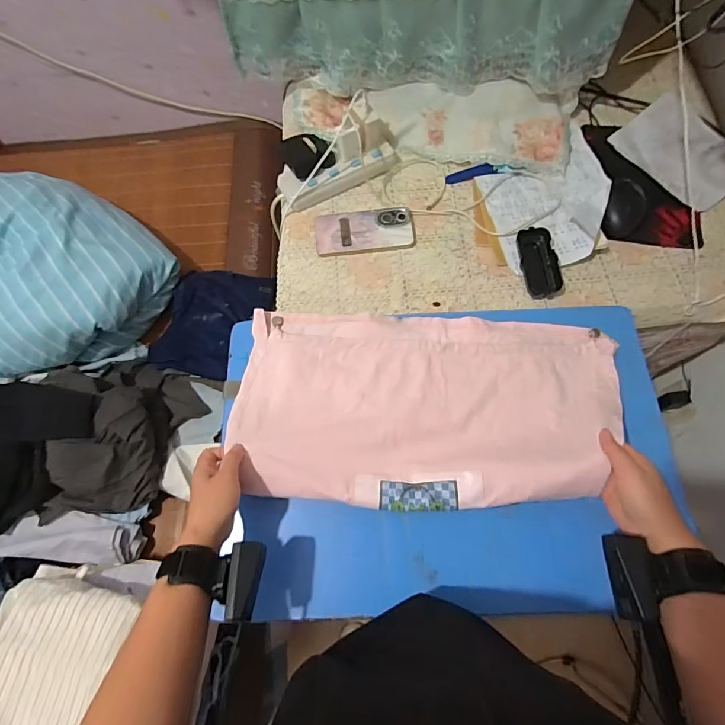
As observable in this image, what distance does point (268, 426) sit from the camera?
21.34 inches

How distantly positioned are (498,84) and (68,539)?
46.01 inches

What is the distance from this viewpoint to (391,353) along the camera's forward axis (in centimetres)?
59.9

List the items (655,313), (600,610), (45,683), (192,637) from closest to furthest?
(192,637), (600,610), (45,683), (655,313)

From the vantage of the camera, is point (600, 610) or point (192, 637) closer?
point (192, 637)

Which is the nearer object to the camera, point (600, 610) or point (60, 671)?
point (600, 610)

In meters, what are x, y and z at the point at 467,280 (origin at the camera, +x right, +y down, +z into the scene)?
(0.173, -0.135, 0.682)

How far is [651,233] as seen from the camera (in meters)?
0.709

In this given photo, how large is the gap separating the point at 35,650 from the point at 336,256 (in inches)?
26.59

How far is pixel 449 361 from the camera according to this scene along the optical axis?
59.4cm

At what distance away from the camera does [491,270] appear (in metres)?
0.684

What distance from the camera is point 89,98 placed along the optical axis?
1.270 m

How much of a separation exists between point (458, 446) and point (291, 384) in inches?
9.47

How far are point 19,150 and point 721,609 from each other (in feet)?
6.322

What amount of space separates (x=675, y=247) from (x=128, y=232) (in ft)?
3.621

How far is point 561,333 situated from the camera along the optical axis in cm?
61.3

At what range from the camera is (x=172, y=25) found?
3.305ft

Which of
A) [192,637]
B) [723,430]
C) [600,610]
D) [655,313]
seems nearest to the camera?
[192,637]

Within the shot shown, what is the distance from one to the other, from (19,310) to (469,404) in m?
0.897

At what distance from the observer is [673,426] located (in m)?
0.967

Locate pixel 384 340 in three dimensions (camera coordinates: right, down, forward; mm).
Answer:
(33, -32, 609)

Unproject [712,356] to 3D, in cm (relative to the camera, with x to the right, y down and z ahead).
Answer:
(73.8, -1.3, 87.6)

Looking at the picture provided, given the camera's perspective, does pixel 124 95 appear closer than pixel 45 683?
No
